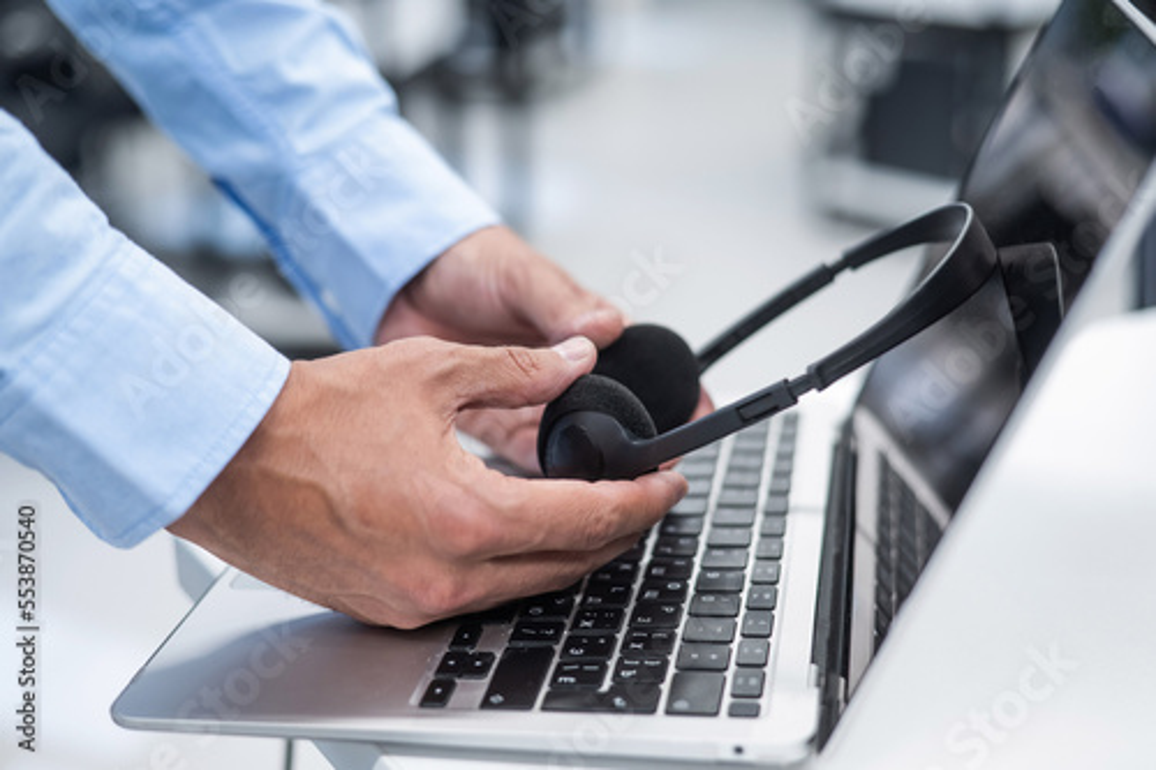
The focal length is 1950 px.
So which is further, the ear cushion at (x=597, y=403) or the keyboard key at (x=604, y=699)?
the ear cushion

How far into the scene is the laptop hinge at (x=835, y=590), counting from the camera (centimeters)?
69.1 centimeters

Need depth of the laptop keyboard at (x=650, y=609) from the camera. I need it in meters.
0.681 meters

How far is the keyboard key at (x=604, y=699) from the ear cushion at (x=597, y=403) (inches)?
5.2 inches

